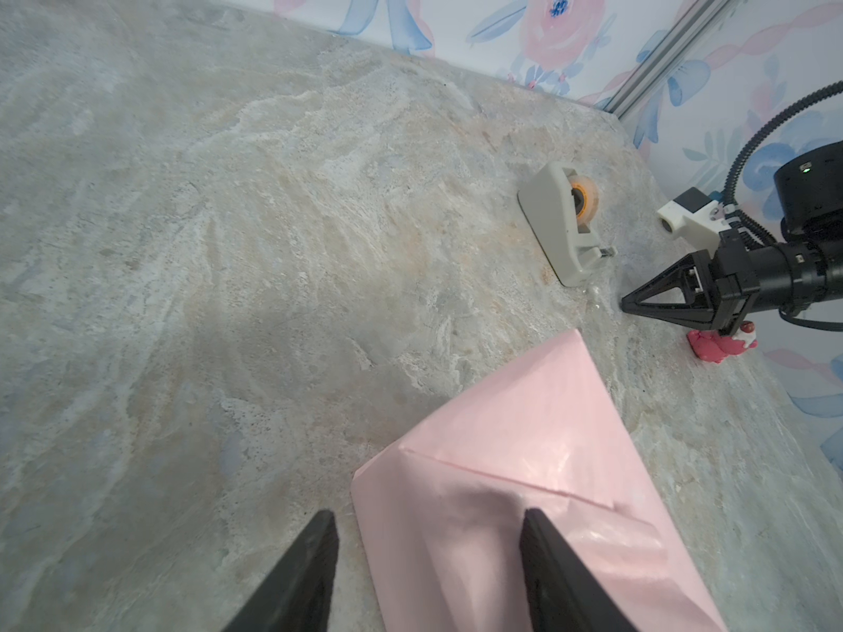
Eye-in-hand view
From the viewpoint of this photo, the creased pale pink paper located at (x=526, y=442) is 107 mm away.
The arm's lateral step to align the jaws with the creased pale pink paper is 29 mm right.
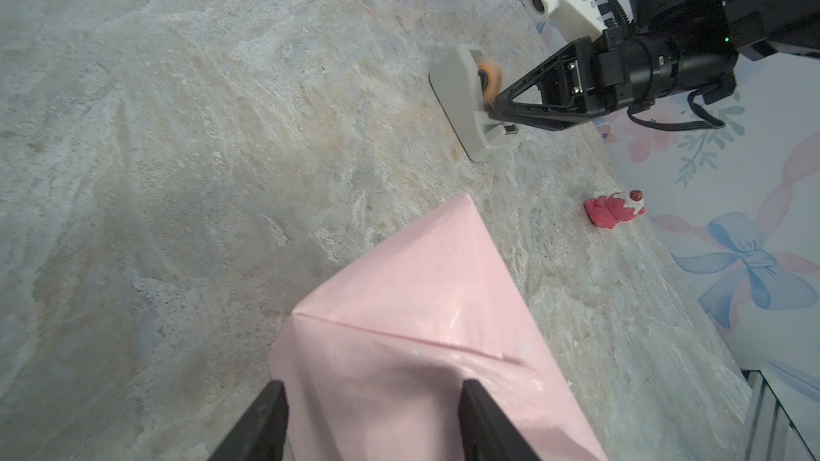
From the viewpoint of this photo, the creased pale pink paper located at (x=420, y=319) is 101 mm away.
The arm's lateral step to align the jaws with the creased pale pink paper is 15 mm right.
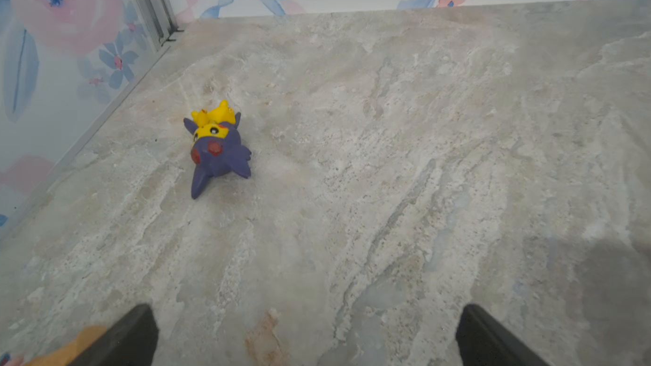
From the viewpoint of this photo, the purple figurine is 219 mm away.
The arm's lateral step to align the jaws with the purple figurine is 59 mm left.
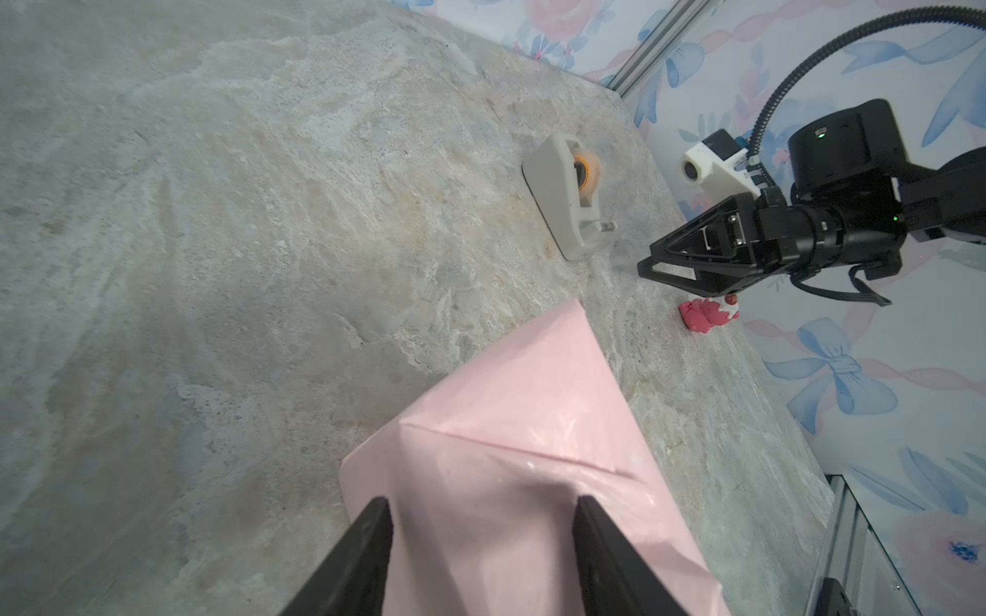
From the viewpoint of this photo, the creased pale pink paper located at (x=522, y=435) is 99 mm away.
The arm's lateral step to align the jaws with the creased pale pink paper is 11 mm right.
